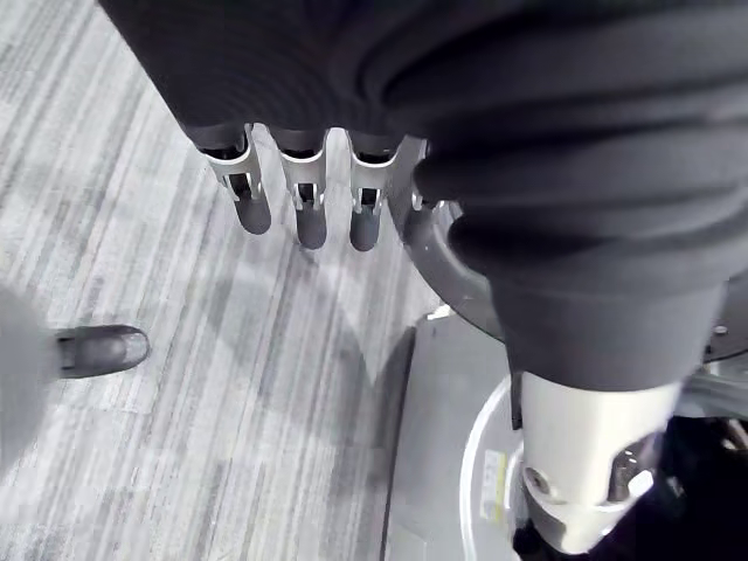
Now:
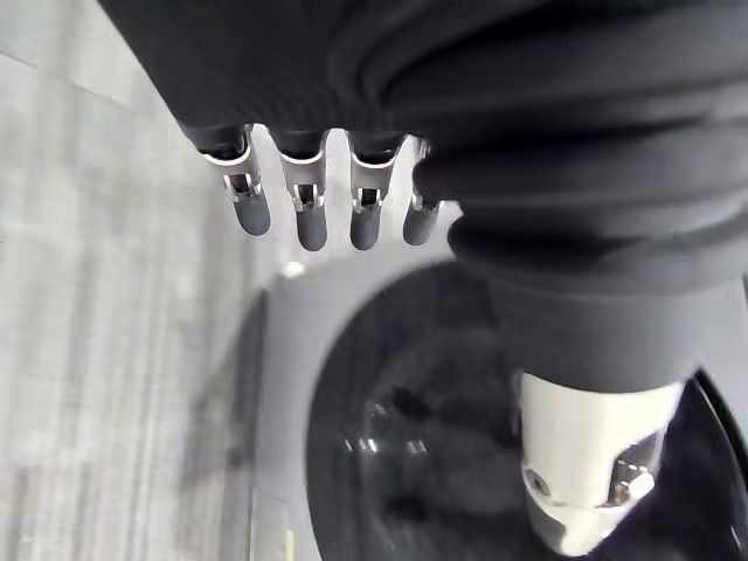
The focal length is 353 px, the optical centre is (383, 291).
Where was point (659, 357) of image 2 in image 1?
on the gripper
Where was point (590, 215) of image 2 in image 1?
on the gripper
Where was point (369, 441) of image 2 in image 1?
hidden
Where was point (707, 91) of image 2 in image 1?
on the gripper
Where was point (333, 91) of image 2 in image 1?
on the gripper
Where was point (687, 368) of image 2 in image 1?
on the gripper
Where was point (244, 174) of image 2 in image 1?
on the gripper
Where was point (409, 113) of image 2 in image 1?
on the gripper
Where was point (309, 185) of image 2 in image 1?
on the gripper
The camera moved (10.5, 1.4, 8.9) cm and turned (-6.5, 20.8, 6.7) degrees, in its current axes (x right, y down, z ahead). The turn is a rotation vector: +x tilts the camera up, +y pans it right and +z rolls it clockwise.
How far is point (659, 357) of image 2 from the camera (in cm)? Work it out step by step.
Match in image 1: it moves with the camera, so can't triangulate
Estimated depth ≈ 6.8 cm
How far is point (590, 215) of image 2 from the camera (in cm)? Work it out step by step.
Match in image 1: it moves with the camera, so can't triangulate
Estimated depth ≈ 5.4 cm
